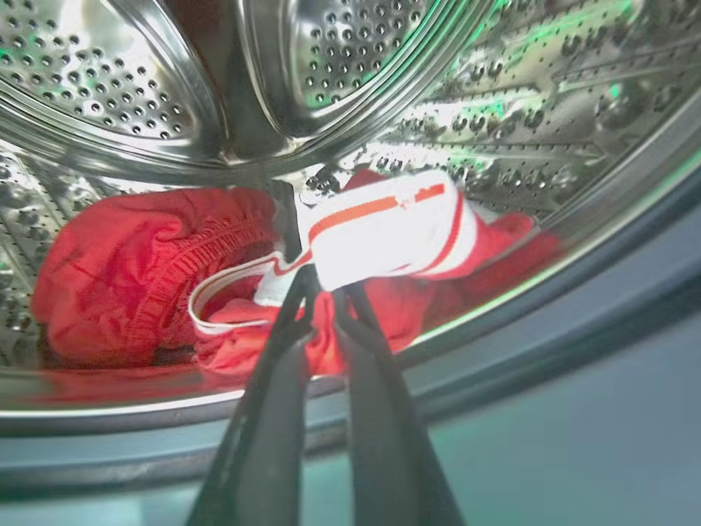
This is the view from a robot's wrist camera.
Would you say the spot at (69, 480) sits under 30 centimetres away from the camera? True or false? True.
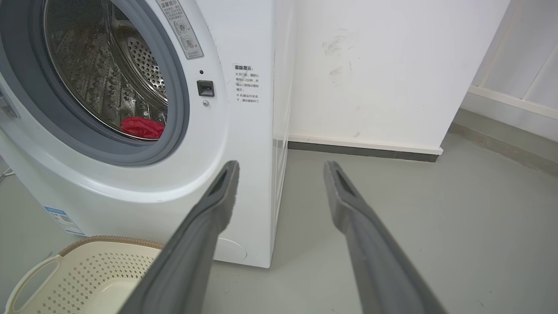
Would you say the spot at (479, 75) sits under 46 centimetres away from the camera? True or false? False.
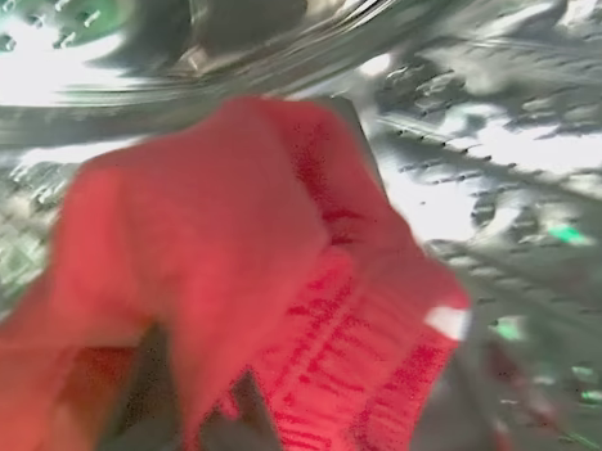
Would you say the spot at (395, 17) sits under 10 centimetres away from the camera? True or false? False.
